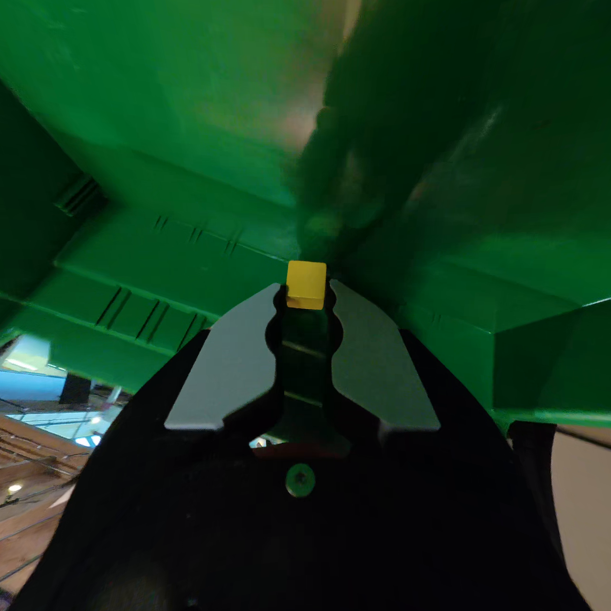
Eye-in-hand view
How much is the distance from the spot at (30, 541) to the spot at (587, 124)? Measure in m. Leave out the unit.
5.80
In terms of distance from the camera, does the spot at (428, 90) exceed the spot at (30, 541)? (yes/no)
No.
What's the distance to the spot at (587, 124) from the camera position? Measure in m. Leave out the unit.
0.06
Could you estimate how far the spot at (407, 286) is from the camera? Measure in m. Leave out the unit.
0.15
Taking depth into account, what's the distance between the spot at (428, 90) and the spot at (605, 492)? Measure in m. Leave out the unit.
3.76
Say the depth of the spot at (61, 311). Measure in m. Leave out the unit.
0.14
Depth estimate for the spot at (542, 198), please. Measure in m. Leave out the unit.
0.08
